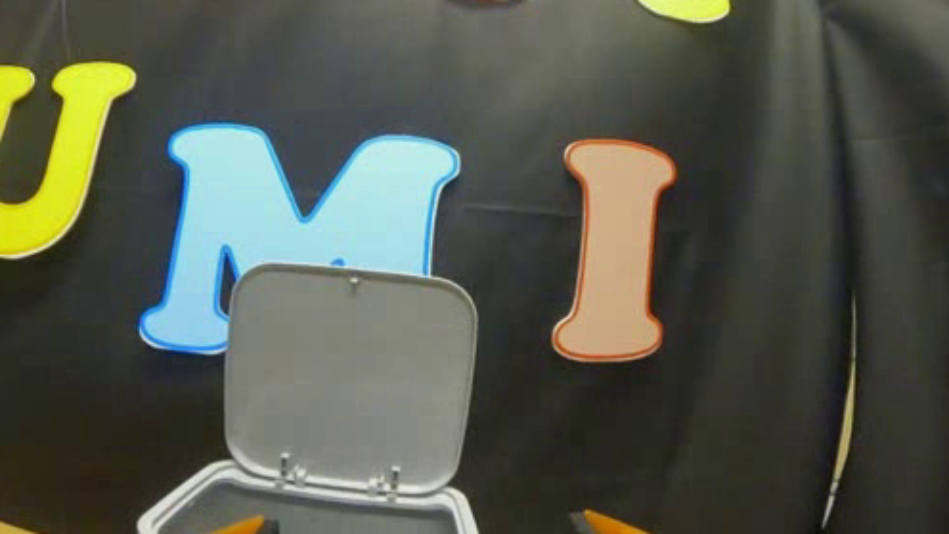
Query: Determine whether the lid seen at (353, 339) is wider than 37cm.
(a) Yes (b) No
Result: (b) No
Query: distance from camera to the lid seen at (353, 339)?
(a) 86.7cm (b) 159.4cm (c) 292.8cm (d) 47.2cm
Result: (d) 47.2cm
